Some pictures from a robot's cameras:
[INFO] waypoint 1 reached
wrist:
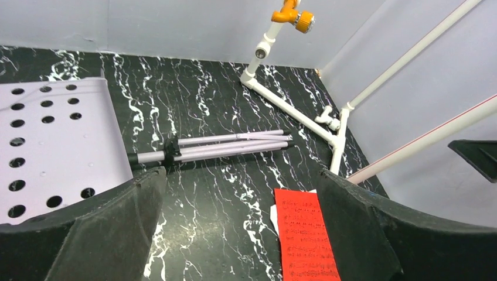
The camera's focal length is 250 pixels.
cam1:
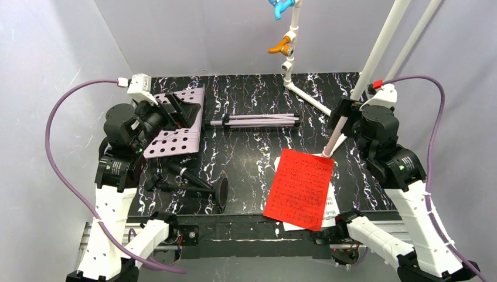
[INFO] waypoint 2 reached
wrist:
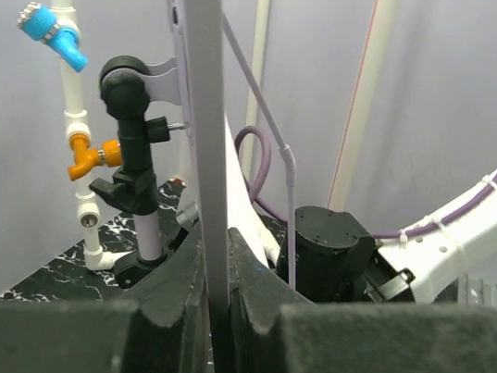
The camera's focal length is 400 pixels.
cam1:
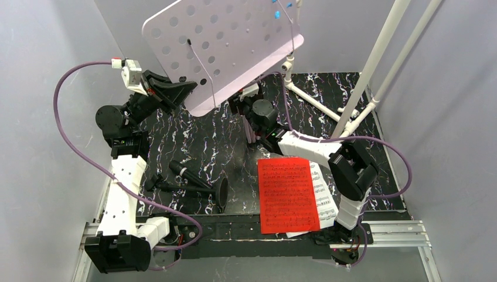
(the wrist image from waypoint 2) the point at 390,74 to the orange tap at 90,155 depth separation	23.3 cm.
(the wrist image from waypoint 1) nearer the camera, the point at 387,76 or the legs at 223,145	The legs at 223,145.
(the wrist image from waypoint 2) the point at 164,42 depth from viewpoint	89.1 cm.
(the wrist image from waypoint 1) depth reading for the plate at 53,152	41.3 cm.
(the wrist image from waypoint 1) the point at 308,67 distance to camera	100.4 cm.
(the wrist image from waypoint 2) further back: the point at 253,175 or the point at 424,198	The point at 253,175.
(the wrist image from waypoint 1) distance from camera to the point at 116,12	55.8 cm.
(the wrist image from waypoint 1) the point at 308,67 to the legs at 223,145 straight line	60.6 cm.
